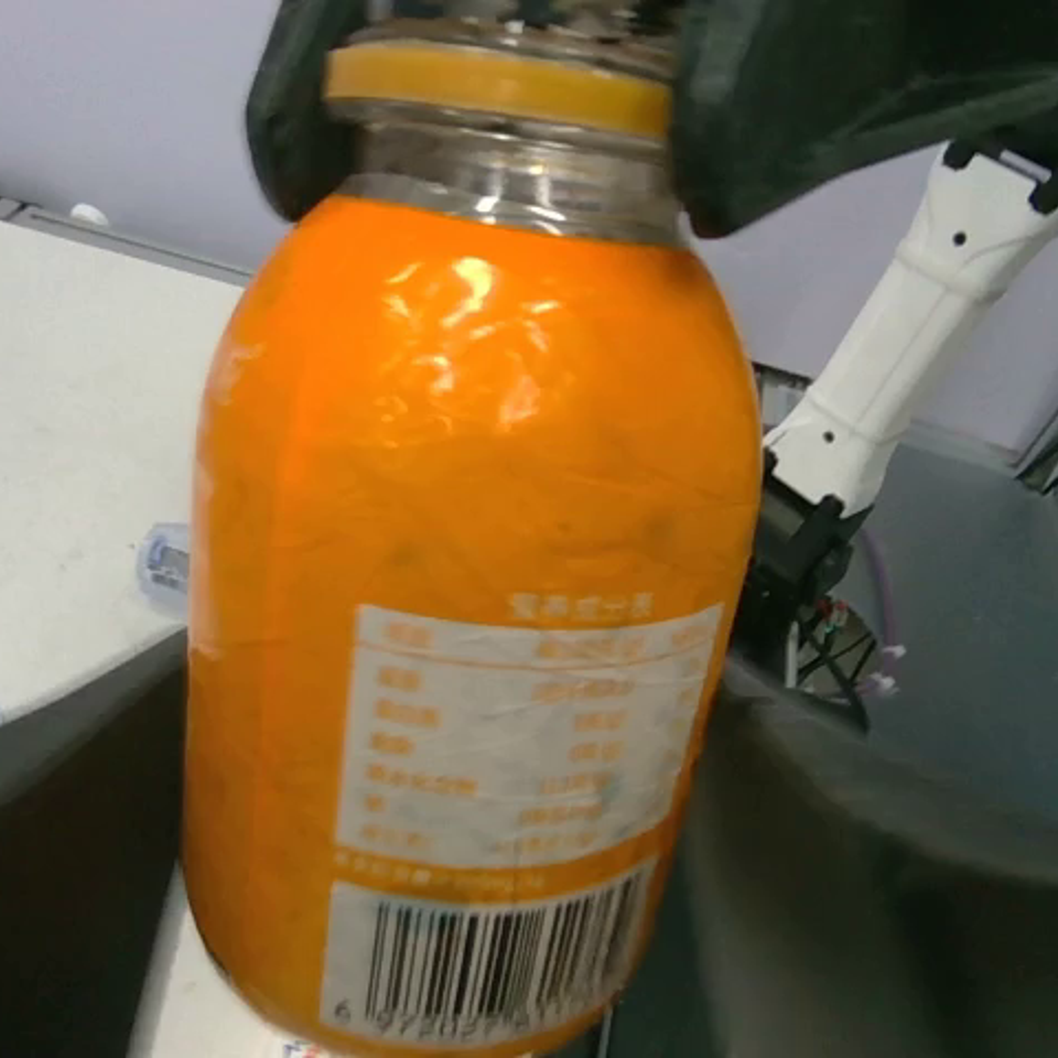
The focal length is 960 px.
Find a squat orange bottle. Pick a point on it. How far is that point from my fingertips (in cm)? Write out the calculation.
Where the fingertips would meet: pixel (440, 649), depth ≈ 14.9 cm
Squat orange bottle: pixel (474, 486), depth ≈ 8.1 cm
Ahead = object depth − fingertip depth = 8.1 − 14.9 = -6.8 cm
Right of the fingertips ≈ 0.5 cm
Down from the fingertips ≈ -2.2 cm
Straight-line distance = √(ahead² + right² + down²) = √((-6.8)² + 0.5² + (-2.2)²) = 7.2 cm
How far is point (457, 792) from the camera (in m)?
0.092
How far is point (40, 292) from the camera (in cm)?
82.1
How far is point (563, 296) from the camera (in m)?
0.083
